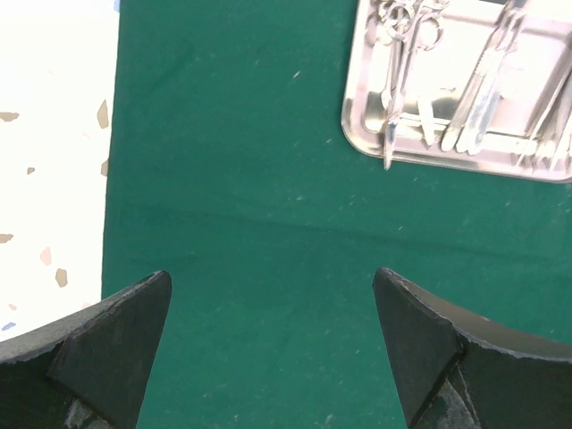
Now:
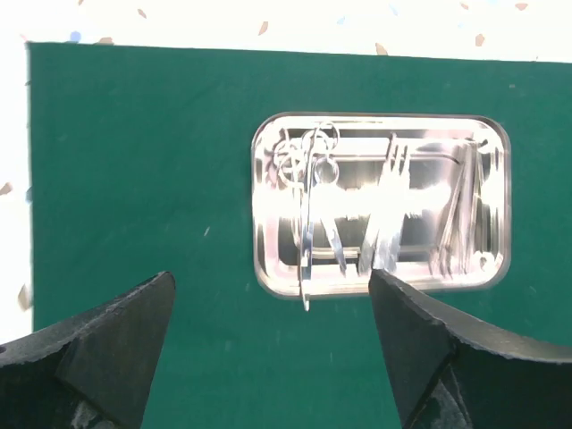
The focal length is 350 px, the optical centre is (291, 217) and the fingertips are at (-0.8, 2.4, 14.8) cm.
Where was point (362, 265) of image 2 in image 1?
[448, 140]
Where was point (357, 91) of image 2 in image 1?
out of view
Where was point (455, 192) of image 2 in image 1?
[560, 82]
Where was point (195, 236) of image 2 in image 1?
[284, 78]
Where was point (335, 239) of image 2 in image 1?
[425, 108]
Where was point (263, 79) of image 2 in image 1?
out of view
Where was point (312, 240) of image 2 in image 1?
[402, 105]
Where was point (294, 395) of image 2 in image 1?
[356, 260]
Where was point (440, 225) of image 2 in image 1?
[535, 114]
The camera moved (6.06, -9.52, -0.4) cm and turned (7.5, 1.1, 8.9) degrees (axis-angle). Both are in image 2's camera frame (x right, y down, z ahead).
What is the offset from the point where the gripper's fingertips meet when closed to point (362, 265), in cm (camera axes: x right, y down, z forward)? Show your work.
Match in image 1: (448, 140)
Lens distortion: small
Without the rotation = (448, 140) rotated by (-7.5, -1.1, -8.9) degrees = (427, 165)
Parallax in y = 165 - 265 = -100 px
Pixels from centre = 165 - 217 = -52 px
Depth = (focal length * move down - pixels from centre * move ahead) / parallax = (350 * (-9.52) - (-52) * (-0.4)) / (-100) = (-3332 - 20.8) / (-100) = -3352.8 / (-100) = 33.5 cm
Right of the camera = (x - centre x) * depth / focal length = (362 - 291) * 33.5 / 350 = 6.8 cm
Down from the camera = (y - centre y) * depth / focal length = (265 - 217) * 33.5 / 350 = 4.6 cm
From the fingertips = (right, down, depth) - fingertips = (6.8, 4.6, 33.5) - (-0.8, 2.4, 14.8) = (7.6, 2.2, 18.7) cm
If I closed now, would that point be between the fingertips? no
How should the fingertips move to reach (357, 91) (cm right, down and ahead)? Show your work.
Match in image 1: out of view, so can't triangulate
Depth by eye ≈ 32.9 cm
Right of the camera = (x - centre x) * depth / focal length = (357 - 291) * 32.9 / 350 = 6.2 cm
Down from the camera = (y - centre y) * depth / focal length = (91 - 217) * 32.9 / 350 = -11.8 cm
From the fingertips = (right, down, depth) - fingertips = (6.2, -11.8, 32.9) - (-0.8, 2.4, 14.8) = (7.0, -14.2, 18.1) cm
If I closed now, would that point be between the fingertips? no
